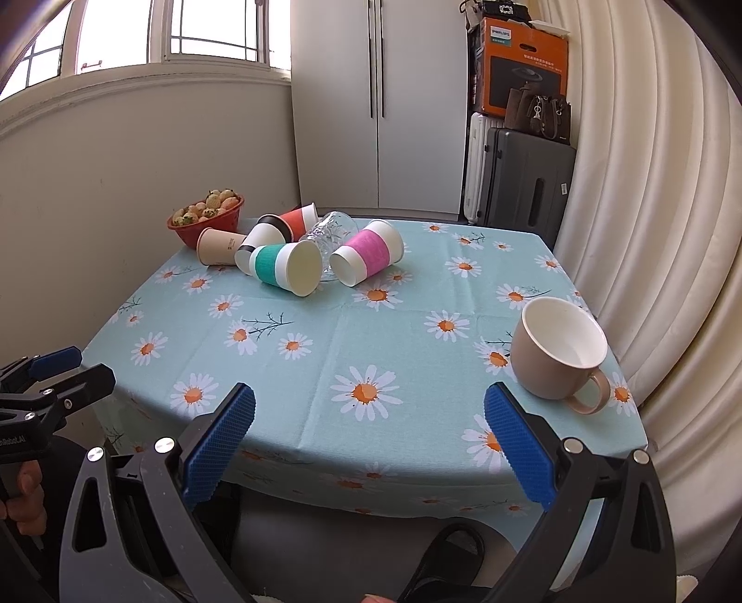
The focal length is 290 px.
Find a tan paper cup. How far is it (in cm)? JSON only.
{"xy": [218, 246], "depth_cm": 43.2}
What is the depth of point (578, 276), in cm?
95.6
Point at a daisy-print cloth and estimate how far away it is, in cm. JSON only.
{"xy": [371, 334], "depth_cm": 33.0}
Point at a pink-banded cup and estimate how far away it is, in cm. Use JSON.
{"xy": [368, 257], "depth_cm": 38.1}
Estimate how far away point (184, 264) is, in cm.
48.8
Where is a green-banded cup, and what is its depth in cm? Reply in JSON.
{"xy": [288, 267], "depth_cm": 34.7}
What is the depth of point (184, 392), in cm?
25.9
